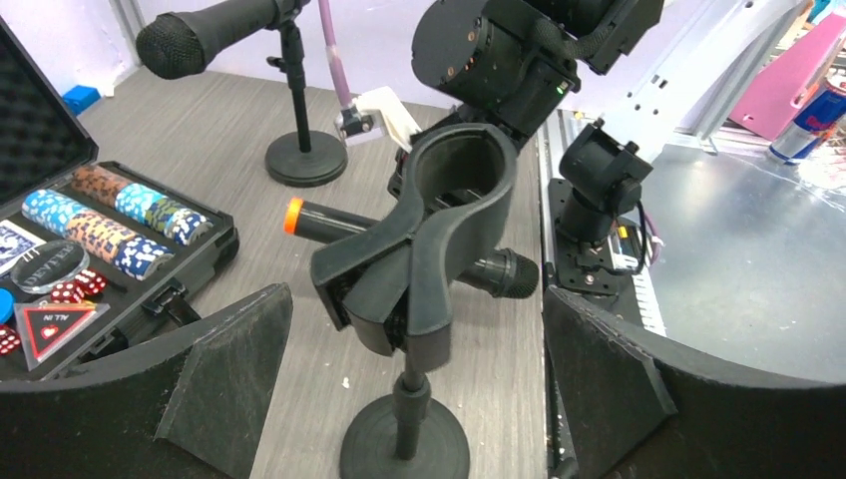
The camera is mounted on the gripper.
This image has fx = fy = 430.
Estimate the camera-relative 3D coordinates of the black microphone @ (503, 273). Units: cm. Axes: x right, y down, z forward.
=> (7.6, 3.2, 40.9)
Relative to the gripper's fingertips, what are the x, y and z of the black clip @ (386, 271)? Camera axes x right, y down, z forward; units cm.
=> (-0.9, -0.8, -0.5)
